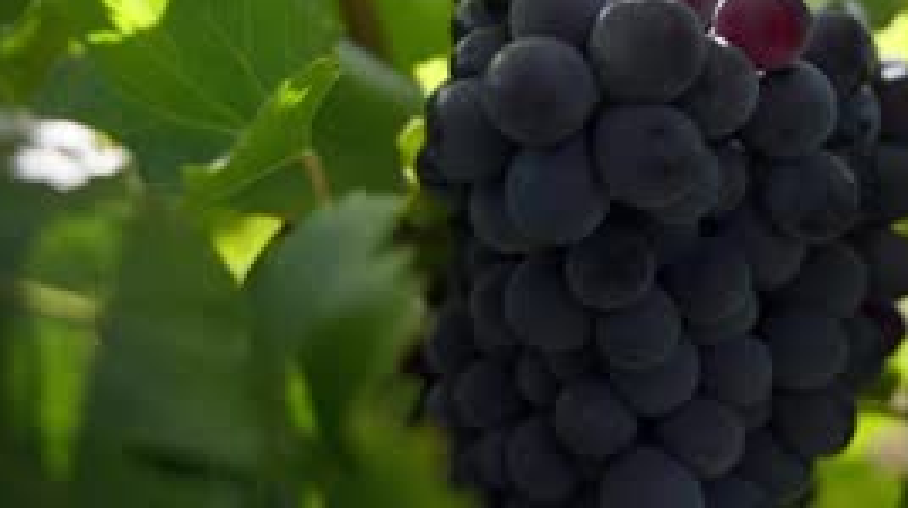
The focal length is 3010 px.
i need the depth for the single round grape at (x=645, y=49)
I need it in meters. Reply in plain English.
The single round grape at (x=645, y=49) is at a depth of 0.431 meters.

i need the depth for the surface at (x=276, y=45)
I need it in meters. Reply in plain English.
The surface at (x=276, y=45) is at a depth of 0.472 meters.

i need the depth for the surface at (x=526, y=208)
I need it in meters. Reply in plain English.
The surface at (x=526, y=208) is at a depth of 0.433 meters.

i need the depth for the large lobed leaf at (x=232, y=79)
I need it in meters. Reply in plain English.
The large lobed leaf at (x=232, y=79) is at a depth of 0.473 meters.

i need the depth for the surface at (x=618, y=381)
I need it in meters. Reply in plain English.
The surface at (x=618, y=381) is at a depth of 0.448 meters.

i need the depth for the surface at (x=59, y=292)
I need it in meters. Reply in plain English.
The surface at (x=59, y=292) is at a depth of 0.371 meters.

